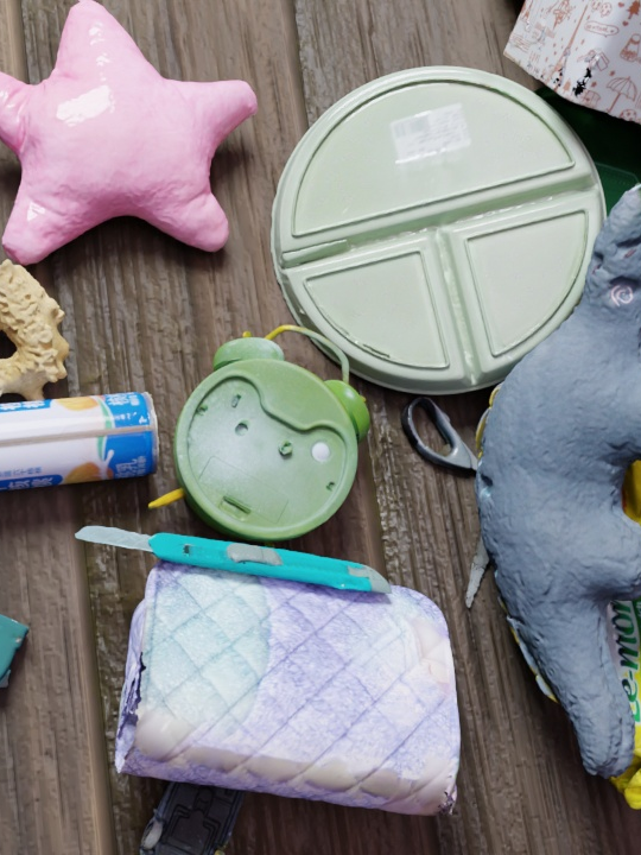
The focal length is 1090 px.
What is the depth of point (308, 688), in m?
0.606
